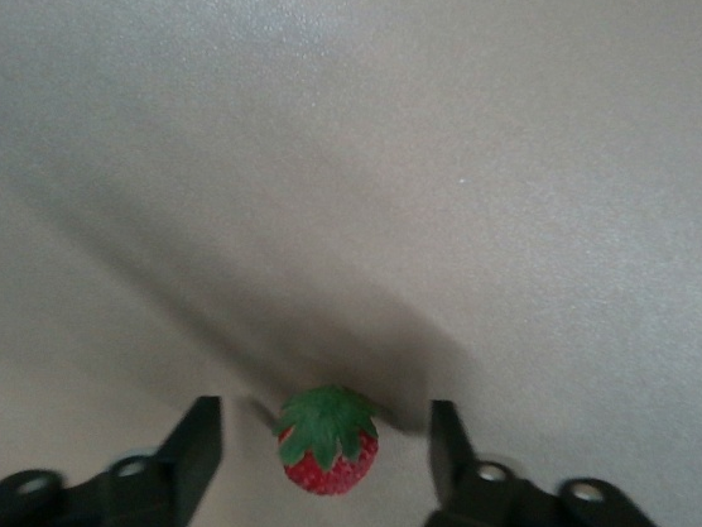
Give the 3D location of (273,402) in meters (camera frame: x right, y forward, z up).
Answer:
(-0.026, 0.167, -0.047)

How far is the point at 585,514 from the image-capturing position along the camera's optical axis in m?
0.097

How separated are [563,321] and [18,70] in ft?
0.632

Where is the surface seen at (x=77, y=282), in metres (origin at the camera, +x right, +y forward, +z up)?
(-0.092, 0.166, -0.006)

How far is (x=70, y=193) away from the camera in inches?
6.33

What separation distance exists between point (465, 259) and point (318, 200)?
50 mm

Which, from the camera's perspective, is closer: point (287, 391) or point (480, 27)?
point (480, 27)

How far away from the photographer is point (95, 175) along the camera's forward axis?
15.9 cm

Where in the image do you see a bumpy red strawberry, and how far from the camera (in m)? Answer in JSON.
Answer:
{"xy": [326, 440], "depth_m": 0.146}

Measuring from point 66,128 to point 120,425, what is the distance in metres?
0.102

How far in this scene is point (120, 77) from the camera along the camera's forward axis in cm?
15.4

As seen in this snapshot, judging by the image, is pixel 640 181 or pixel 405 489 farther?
pixel 405 489

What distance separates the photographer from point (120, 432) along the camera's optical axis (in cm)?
17.3

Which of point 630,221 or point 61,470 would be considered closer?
point 630,221

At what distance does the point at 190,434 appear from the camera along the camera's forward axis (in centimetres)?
13.2

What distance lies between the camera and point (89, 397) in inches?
6.78

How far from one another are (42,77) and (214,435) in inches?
4.96

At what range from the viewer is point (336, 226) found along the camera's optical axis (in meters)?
0.156
